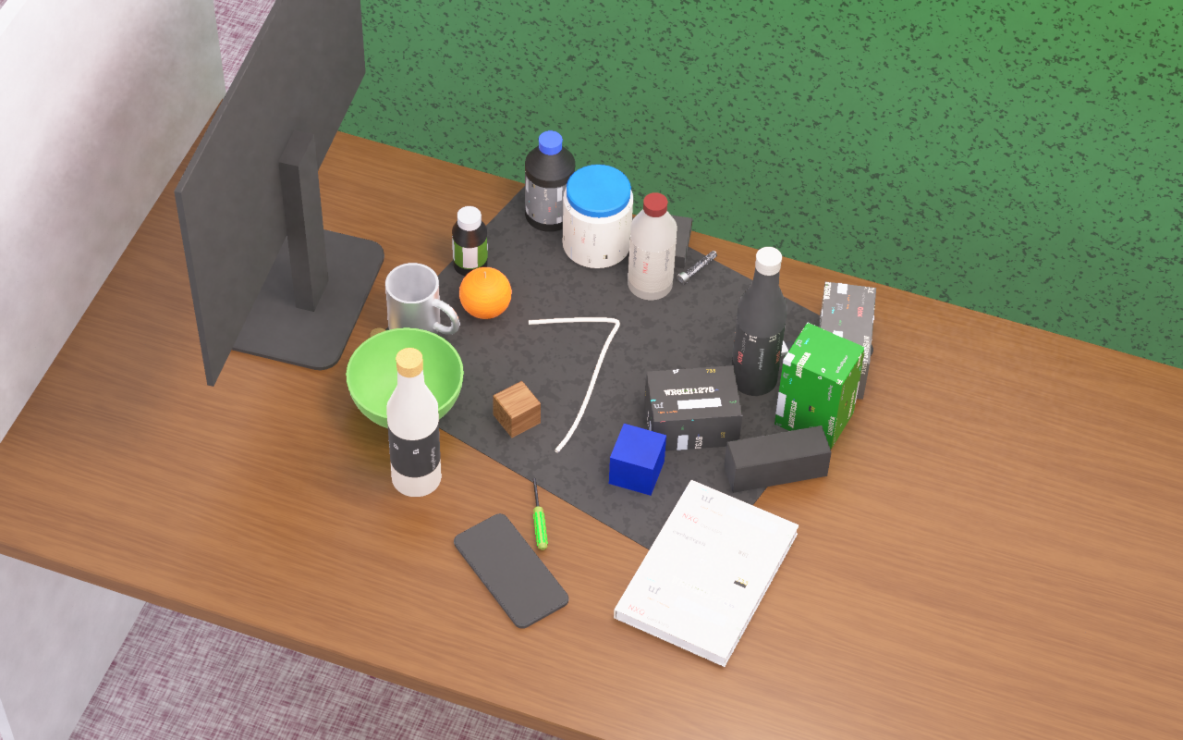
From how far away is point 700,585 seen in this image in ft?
8.976

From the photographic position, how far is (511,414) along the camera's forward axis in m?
2.853

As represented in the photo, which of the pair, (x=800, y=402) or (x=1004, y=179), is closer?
(x=800, y=402)

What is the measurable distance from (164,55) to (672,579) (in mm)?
950

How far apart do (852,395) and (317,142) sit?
734 mm

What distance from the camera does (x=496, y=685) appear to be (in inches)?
105.08

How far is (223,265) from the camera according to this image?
2.673 m

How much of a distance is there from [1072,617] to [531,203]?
0.878 m

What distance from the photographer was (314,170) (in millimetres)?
2848

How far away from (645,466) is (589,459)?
98mm

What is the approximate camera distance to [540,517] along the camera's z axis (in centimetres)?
279.8

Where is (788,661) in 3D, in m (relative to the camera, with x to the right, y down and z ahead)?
(0.227, 0.335, 2.698)

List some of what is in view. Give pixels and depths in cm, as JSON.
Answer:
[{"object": "bottle", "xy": [469, 241], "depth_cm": 299.1}, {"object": "block", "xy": [777, 459], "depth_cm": 281.0}]

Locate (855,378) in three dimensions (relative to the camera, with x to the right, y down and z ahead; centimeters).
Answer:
(31.9, 1.1, 283.9)

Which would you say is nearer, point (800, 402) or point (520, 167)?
point (800, 402)

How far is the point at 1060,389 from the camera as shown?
9.688 ft

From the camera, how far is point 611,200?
2.981 metres

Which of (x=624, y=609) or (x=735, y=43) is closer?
(x=624, y=609)
